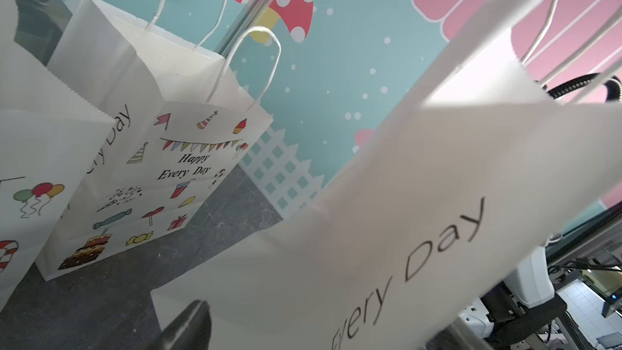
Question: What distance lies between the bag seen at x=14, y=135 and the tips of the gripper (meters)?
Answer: approximately 0.171 m

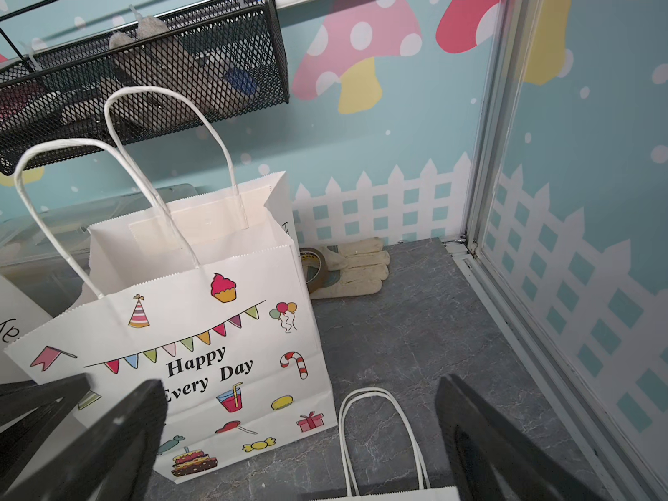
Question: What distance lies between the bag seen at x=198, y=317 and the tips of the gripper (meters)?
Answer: approximately 0.142 m

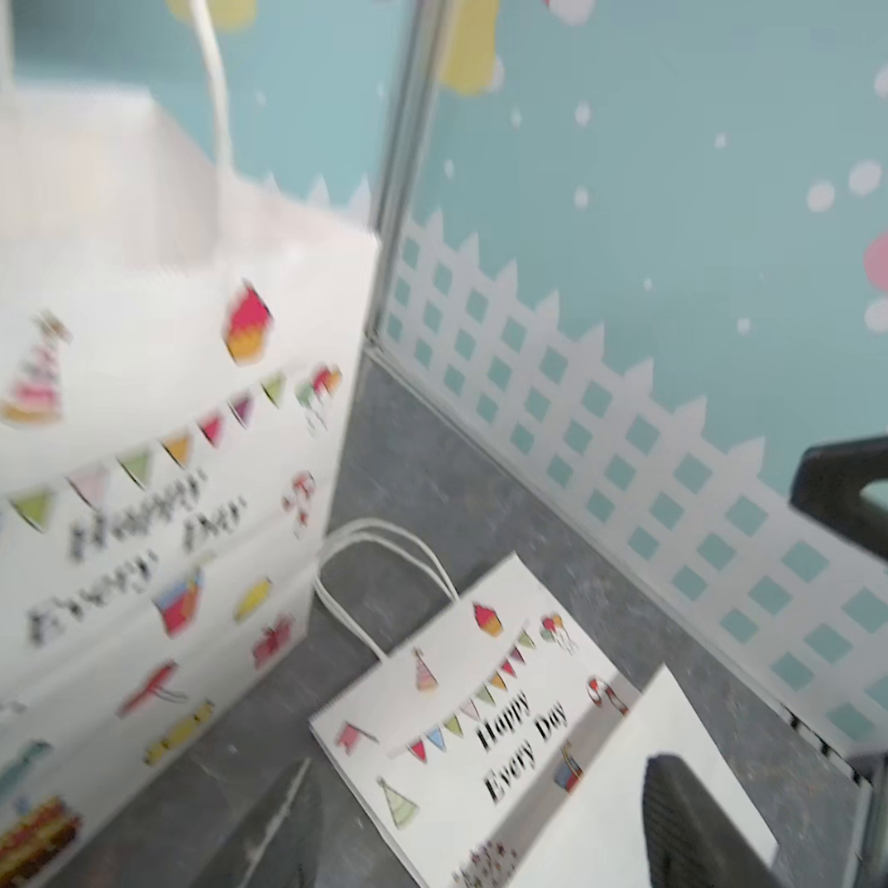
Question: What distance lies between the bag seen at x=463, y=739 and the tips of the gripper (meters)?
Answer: approximately 0.295 m

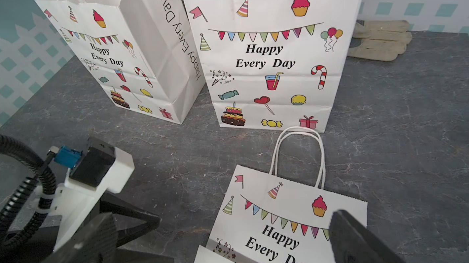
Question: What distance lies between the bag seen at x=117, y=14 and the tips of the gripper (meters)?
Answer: approximately 0.323 m

